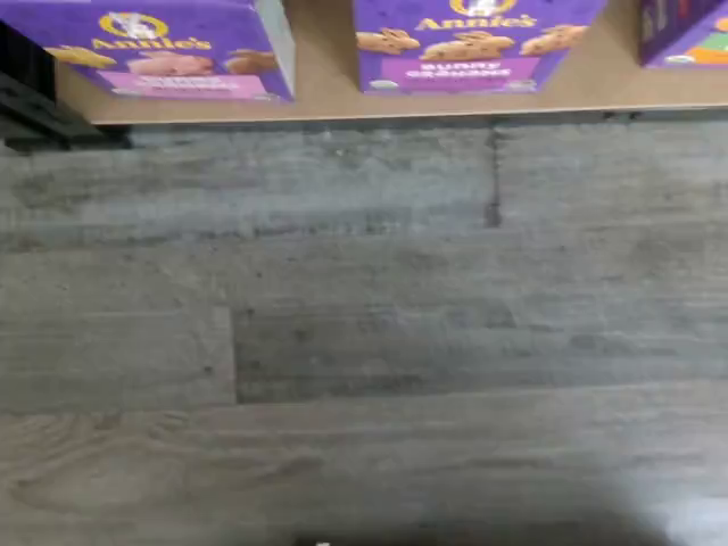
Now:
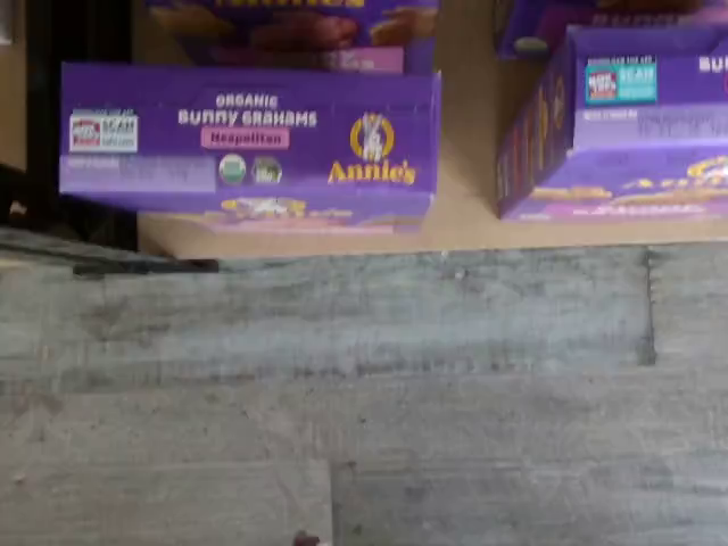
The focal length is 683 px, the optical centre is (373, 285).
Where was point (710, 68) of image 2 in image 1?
out of view
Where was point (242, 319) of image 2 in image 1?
[155, 189]
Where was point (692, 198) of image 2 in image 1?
[485, 49]
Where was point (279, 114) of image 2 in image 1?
out of view
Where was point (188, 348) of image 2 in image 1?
[107, 215]
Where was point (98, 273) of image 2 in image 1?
[26, 149]
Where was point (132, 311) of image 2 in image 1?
[58, 182]
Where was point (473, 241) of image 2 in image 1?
[341, 111]
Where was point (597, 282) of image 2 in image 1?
[454, 159]
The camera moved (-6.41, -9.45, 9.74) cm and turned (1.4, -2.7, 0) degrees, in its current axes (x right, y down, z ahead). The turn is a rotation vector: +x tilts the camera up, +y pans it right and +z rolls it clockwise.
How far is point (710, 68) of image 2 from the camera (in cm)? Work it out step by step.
Match in image 1: out of view, so can't triangulate
Depth by eye ~ 24.0 cm
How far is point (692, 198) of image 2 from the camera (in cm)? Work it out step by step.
Match in image 1: (485, 49)
Lens distortion: small
Without the rotation = (485, 49) rotated by (-1.4, 2.7, 0) degrees = (517, 66)
Shift in x = 517 - 692 = -175 px
Pixels from centre = 517 - 373 = 144 px
Depth = (focal length * move right - pixels from centre * move ahead) / shift = (683 * (-6.41) - 144 * 9.74) / (-175) = (-4378.03 - 1402.56) / (-175) = -5780.59 / (-175) = 33.0 cm
